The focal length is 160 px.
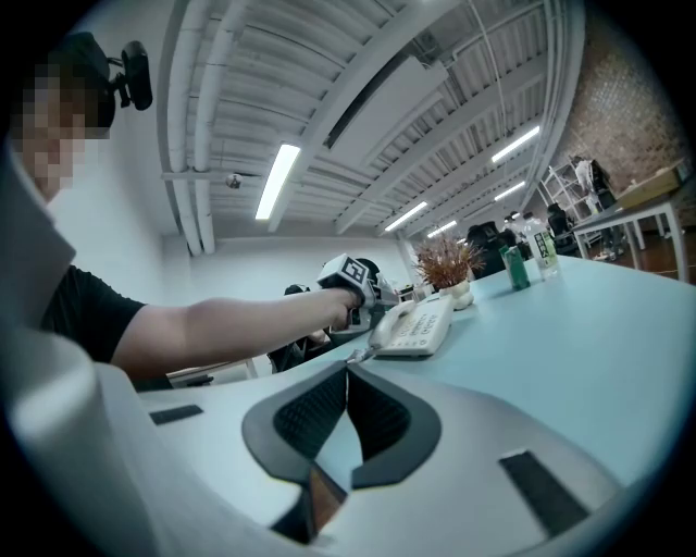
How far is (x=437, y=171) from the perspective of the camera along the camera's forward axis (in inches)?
116.77

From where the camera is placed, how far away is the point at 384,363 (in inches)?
11.90

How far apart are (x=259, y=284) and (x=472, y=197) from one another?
5503 millimetres

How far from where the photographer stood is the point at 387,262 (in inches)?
173.19

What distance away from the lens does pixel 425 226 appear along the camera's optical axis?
4.684m

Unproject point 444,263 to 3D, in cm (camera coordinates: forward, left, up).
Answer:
(45.1, -28.8, 4.3)

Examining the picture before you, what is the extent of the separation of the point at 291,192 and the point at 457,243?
2.313 metres

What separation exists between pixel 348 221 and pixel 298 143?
79.22 inches

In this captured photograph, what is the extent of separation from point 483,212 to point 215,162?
6028mm

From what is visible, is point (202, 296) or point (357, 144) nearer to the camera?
point (357, 144)

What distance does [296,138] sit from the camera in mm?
1556

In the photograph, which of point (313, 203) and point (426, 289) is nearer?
point (313, 203)

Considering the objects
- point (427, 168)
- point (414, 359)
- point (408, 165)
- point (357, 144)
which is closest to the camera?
point (414, 359)

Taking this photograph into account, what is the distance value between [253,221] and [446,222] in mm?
5189

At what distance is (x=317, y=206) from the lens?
304.8 cm

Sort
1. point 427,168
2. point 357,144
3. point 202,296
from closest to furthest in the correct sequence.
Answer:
1. point 357,144
2. point 202,296
3. point 427,168

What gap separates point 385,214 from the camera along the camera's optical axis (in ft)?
13.306

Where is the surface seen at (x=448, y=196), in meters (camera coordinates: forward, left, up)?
(3.900, -2.803, 2.291)

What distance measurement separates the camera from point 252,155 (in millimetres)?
1605

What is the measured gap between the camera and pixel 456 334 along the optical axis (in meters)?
0.296

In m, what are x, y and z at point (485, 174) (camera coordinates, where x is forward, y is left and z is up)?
(3.206, -3.691, 2.790)

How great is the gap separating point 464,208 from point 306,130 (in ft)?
15.583
